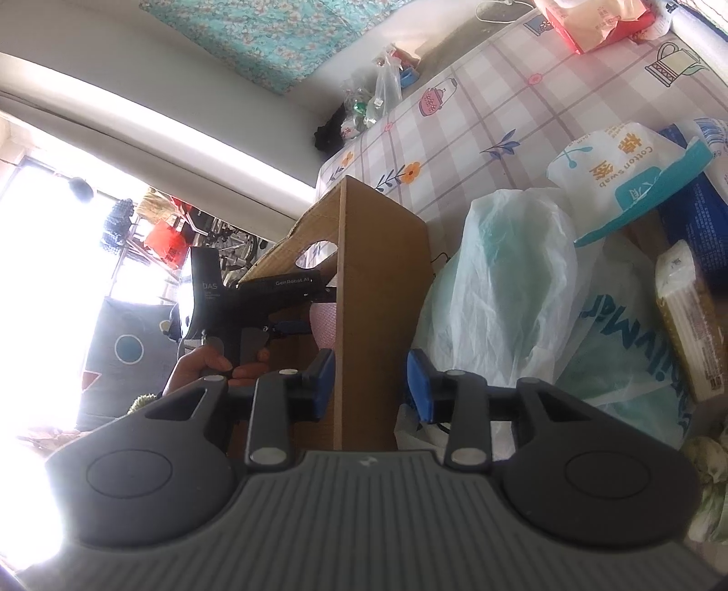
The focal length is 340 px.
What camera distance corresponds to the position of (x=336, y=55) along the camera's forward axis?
5.902 ft

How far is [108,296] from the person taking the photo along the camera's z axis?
7.637ft

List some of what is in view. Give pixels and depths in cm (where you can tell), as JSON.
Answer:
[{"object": "sponge", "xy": [323, 325]}, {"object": "cotton swab pack", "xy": [628, 182], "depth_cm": 15.6}, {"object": "tissue pack", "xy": [687, 328]}]

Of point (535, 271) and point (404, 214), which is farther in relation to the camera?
point (404, 214)

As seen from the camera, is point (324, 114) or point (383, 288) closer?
point (383, 288)

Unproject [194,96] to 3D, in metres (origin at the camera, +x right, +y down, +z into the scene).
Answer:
(-1.024, -1.072, 1.593)

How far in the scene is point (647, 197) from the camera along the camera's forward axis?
0.143m

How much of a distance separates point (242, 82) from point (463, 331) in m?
2.314

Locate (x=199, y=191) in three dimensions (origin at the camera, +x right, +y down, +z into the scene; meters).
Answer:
(-1.041, -0.537, 1.850)

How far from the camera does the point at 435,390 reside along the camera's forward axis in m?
0.094

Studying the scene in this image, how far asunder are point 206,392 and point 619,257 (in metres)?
0.215

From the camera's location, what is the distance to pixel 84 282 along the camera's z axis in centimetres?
229.2

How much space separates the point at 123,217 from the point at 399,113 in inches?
112.06

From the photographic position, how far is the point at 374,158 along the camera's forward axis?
57.2 centimetres

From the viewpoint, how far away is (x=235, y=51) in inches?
67.46

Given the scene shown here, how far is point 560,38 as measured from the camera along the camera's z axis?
1.030 ft

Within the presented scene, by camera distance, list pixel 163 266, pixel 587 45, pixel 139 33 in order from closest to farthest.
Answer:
pixel 587 45 → pixel 139 33 → pixel 163 266

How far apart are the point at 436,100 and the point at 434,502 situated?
0.543m
